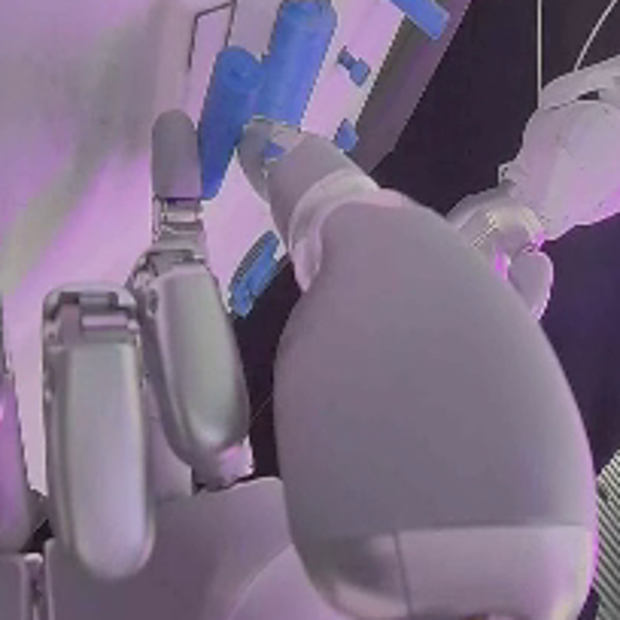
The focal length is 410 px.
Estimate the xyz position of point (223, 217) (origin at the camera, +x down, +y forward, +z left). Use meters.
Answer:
(-0.046, 0.253, 0.055)

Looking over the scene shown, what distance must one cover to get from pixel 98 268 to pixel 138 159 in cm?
4.6

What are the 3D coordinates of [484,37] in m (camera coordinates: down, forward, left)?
(-0.372, 0.633, -0.320)

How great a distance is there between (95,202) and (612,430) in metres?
1.494

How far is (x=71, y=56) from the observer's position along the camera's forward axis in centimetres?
8.9

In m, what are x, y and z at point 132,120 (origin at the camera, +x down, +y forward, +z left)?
(-0.051, 0.126, 0.060)

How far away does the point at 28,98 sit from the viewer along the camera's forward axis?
0.086 metres

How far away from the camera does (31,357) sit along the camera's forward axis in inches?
6.10

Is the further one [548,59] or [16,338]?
[548,59]

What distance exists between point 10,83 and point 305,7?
100 millimetres

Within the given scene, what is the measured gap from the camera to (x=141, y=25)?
4.06 inches

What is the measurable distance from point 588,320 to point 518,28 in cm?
72.2

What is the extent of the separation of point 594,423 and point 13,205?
4.905ft

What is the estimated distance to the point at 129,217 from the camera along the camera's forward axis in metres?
0.161

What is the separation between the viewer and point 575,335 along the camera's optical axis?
1.063m

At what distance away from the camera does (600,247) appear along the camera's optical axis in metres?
0.920

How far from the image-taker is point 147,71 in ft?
0.383

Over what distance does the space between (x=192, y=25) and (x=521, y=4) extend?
2.248 ft

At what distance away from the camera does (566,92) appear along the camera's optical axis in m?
0.345
